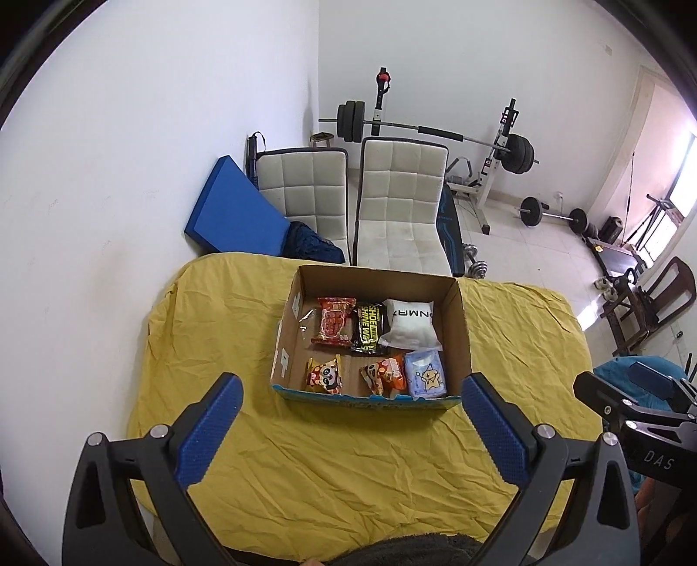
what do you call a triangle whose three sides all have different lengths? It's called a scalene triangle.
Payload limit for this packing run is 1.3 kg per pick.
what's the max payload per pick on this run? 1.3 kg
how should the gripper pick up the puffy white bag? gently, with a light squeeze
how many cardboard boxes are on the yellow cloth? just one
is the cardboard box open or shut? The box is open at the top.
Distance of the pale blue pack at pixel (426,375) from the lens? 0.465 m.
